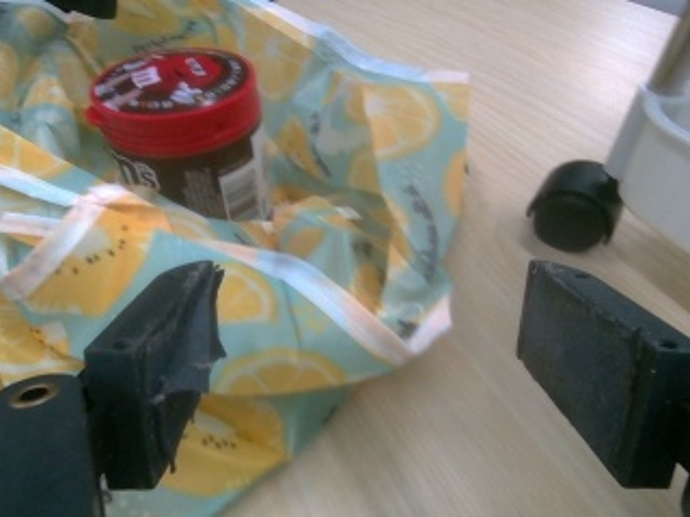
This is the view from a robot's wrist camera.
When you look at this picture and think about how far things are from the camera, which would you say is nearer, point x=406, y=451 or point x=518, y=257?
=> From the camera's viewpoint, the closer of point x=406, y=451 and point x=518, y=257 is point x=406, y=451.
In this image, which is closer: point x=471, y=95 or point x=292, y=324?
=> Looking at point x=471, y=95 and point x=292, y=324, the camera sits closer to point x=292, y=324.
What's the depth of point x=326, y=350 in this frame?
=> Point x=326, y=350 lies at roughly 0.120 metres from the camera.
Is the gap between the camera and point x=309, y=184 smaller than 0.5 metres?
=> yes
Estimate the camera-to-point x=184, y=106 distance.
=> From the lens, point x=184, y=106 is about 0.165 metres away.
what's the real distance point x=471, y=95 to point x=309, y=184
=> The distance of point x=471, y=95 from point x=309, y=184 is about 0.157 metres.
